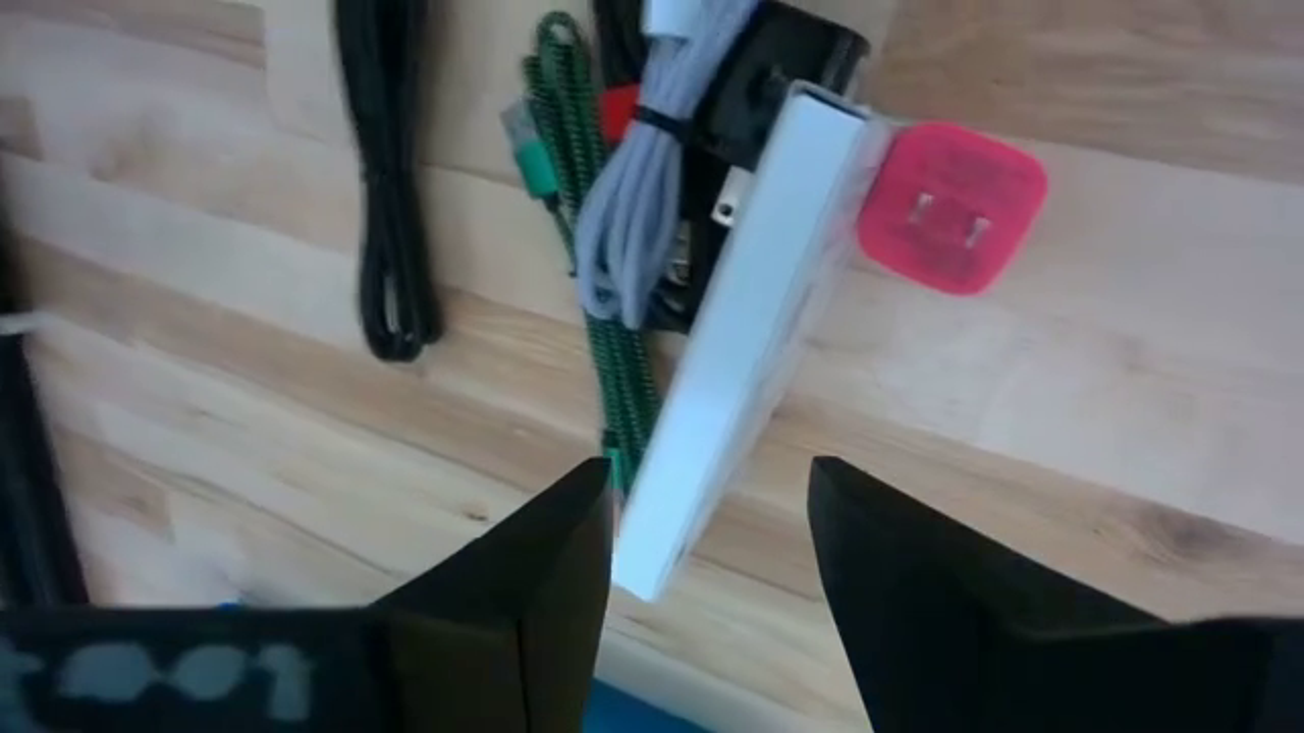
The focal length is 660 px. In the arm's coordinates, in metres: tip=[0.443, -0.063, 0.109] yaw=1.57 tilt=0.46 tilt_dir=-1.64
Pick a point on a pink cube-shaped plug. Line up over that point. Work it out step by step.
Pink cube-shaped plug: pixel (952, 182)
Going straight down, the gripper lands at: (848, 332)
Error right in the image: about 0.026 m
Error up in the image: about 0.046 m
Image right, in the arm's axes = (cos(yaw), sin(yaw)) = (cos(1.57), sin(1.57)) = (0.001, 1.000)
Image up, in the arm's axes = (-sin(yaw), cos(yaw)) = (-1.000, 0.001)
Move = error right * image right + error up * image up = 0.026 * (0.001, 1.000) + 0.046 * (-1.000, 0.001) = (-0.046, 0.026) m
New position = tip + move = (0.443, -0.063) + (-0.046, 0.026) = (0.397, -0.037) m
Length of the move = sqrt((-0.046)^2 + 0.026^2) = 0.053 m
Lined up already (within 0.02 m)? 0.053 >= 0.02, so no
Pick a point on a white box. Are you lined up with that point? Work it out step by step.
White box: pixel (736, 334)
Going straight down, the gripper lands at: (848, 332)
Error right in the image: about -0.007 m
Error up in the image: about 0.019 m
Image right, in the arm's axes = (cos(yaw), sin(yaw)) = (cos(1.57), sin(1.57)) = (0.001, 1.000)
Image up, in the arm's axes = (-sin(yaw), cos(yaw)) = (-1.000, 0.001)
Move = error right * image right + error up * image up = -0.007 * (0.001, 1.000) + 0.019 * (-1.000, 0.001) = (-0.019, -0.007) m
New position = tip + move = (0.443, -0.063) + (-0.019, -0.007) = (0.424, -0.070) m
Length of the move = sqrt((-0.019)^2 + (-0.007)^2) = 0.02025 m
Lined up (within 0.02 m)? 0.02025 >= 0.02, so no
